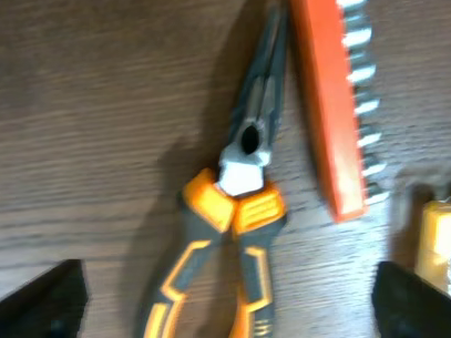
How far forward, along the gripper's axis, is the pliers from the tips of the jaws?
41 millimetres

